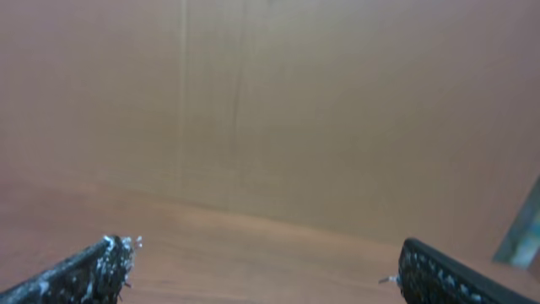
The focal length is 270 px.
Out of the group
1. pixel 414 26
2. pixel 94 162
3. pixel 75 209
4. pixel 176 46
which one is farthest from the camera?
pixel 94 162

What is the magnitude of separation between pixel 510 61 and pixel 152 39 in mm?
741

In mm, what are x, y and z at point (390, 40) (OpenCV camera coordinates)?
(245, -219, 543)

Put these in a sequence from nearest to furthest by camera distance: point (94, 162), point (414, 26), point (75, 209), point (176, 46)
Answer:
point (414, 26), point (176, 46), point (75, 209), point (94, 162)

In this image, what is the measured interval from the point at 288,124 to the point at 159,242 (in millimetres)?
388

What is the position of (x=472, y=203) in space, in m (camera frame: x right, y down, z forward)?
(0.472, 0.122, 0.626)

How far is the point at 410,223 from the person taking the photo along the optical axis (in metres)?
0.665

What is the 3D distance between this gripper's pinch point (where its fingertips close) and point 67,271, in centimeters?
5.7

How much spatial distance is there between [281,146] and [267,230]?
0.211m

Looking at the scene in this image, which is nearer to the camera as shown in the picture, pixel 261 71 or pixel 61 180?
pixel 261 71

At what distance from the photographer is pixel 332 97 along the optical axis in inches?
23.55

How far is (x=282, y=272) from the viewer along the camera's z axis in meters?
0.556

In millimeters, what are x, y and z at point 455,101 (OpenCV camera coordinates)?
(388, -101, 561)

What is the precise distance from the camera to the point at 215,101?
0.645 m

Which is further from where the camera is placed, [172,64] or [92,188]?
[92,188]

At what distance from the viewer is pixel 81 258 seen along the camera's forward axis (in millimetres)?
72

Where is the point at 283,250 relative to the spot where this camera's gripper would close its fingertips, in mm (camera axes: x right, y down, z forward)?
(35, 190, 520)

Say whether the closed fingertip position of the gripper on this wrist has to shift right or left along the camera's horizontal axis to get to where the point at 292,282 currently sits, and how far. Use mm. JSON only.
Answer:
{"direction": "right", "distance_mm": 49}

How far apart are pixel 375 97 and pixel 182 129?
0.457m

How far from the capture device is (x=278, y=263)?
22.72 inches

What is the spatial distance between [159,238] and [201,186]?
0.550ft

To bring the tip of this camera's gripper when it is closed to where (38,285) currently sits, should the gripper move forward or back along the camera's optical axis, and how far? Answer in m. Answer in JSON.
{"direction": "back", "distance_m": 0.035}

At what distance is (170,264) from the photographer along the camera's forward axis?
0.540 metres

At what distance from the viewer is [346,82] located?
0.583m

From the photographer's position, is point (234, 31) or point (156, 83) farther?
point (156, 83)

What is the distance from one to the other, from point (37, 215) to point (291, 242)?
1.956ft

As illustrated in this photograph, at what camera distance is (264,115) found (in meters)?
0.637
